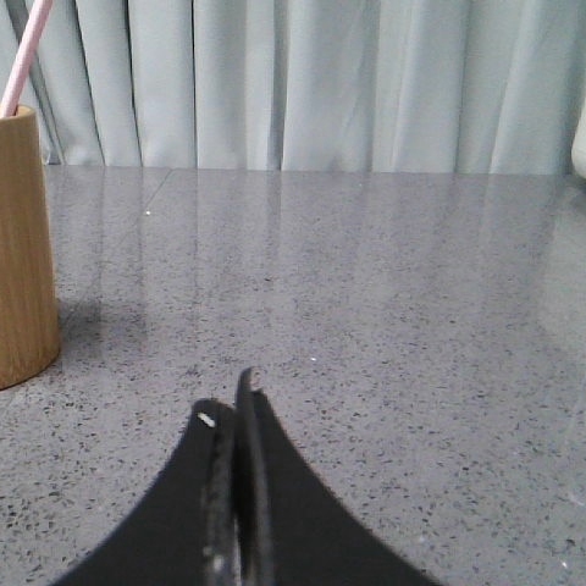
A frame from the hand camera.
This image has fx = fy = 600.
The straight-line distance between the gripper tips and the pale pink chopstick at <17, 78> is 252 millimeters.
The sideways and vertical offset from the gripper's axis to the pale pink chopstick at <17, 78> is 107 millimeters left and 58 millimeters up.
